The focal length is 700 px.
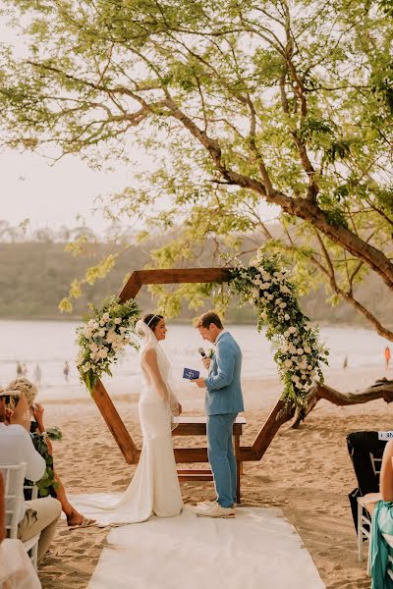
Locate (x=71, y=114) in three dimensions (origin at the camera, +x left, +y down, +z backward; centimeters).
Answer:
(196, -282, -1088)

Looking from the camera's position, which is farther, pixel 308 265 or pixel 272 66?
pixel 308 265

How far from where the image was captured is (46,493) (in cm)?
559

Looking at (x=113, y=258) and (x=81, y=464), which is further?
(x=113, y=258)

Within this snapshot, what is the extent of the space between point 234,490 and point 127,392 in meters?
18.9

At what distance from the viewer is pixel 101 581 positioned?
5059 mm

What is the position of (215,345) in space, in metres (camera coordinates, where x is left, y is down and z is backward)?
(-0.19, 0.51, -6.98)

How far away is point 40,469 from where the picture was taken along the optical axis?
16.0ft

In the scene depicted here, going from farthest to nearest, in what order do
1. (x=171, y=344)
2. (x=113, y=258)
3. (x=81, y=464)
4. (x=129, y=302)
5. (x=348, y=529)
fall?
1. (x=171, y=344)
2. (x=113, y=258)
3. (x=81, y=464)
4. (x=129, y=302)
5. (x=348, y=529)

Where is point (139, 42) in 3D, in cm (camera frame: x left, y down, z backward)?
(81, -356, -981)

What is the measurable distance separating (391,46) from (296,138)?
1860 mm

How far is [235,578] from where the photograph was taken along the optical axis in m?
5.12

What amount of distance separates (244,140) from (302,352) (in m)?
4.89

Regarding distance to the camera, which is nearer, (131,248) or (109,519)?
(109,519)

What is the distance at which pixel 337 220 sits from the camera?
10797mm

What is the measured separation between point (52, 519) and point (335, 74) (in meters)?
7.87

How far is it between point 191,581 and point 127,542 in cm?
111

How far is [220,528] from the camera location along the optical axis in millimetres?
6414

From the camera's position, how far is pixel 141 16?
9367 millimetres

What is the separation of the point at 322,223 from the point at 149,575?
6832mm

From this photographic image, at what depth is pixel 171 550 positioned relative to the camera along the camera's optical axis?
228 inches

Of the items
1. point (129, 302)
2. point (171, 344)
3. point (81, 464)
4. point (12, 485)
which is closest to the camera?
point (12, 485)

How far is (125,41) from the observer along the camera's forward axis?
9.48 m
